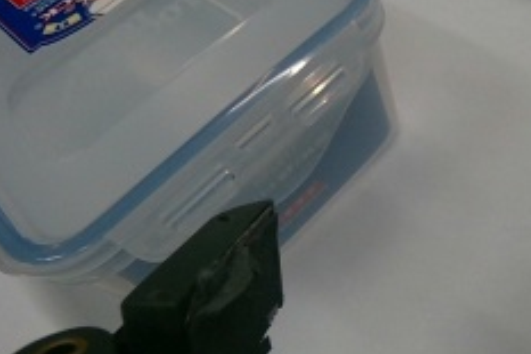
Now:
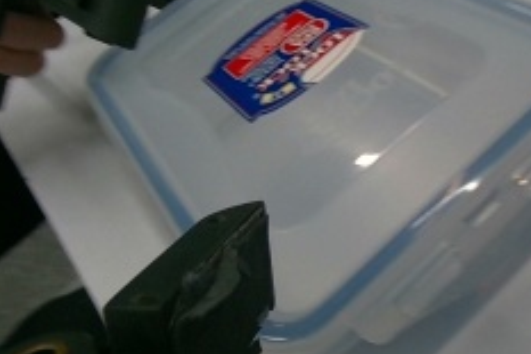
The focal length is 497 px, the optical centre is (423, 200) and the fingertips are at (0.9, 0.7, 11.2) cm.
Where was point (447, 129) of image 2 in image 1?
[229, 60]
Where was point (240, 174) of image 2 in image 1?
[16, 106]
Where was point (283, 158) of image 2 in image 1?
[63, 90]
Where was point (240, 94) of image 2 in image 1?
[21, 24]
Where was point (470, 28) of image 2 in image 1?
out of view
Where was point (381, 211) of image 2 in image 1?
[162, 136]
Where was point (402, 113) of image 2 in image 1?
[188, 45]
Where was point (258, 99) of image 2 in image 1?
[40, 29]
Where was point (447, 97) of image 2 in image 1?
[232, 30]
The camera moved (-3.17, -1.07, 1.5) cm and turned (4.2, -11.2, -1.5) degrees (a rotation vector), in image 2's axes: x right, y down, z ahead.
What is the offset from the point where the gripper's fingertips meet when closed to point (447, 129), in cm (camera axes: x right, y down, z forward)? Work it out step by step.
Same point in image 1: (229, 60)
Lens distortion: small
Without the rotation = (229, 60) rotated by (-4.2, 11.2, 1.5) degrees = (340, 102)
Disparity in x = 340 - 447 = -107 px
Pixels from centre = 340 - 423 = -83 px
Depth = (focal length * move right - pixels from centre * move ahead) / disparity = (497 * (-3.17) - (-83) * 1.5) / (-107) = (-1575.49 - (-124.5)) / (-107) = -1450.99 / (-107) = 13.6 cm
Right of the camera = (x - centre x) * depth / focal length = (447 - 423) * 13.6 / 497 = 0.7 cm
Down from the camera = (y - centre y) * depth / focal length = (129 - 200) * 13.6 / 497 = -1.9 cm
Offset = (right, down, depth) - fingertips = (0.7, -1.9, 13.6) - (0.9, 0.7, 11.2) = (-0.2, -2.6, 2.4) cm
Is that point where the fingertips would close? no
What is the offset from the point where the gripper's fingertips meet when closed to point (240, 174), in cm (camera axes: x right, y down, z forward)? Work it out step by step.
Same point in image 1: (16, 106)
Lens distortion: small
Without the rotation = (16, 106) rotated by (-4.2, 11.2, 1.5) degrees = (162, 144)
Disparity in x = 162 - 240 = -78 px
Pixels from centre = 162 - 423 = -261 px
Depth = (focal length * move right - pixels from centre * move ahead) / disparity = (497 * (-3.17) - (-261) * 1.5) / (-78) = (-1575.49 - (-391.5)) / (-78) = -1183.99 / (-78) = 15.2 cm
Right of the camera = (x - centre x) * depth / focal length = (240 - 423) * 15.2 / 497 = -5.6 cm
Down from the camera = (y - centre y) * depth / focal length = (174 - 200) * 15.2 / 497 = -0.8 cm
Offset = (right, down, depth) - fingertips = (-5.6, -0.8, 15.2) - (0.9, 0.7, 11.2) = (-6.5, -1.5, 4.0) cm
Is that point where the fingertips would close? no
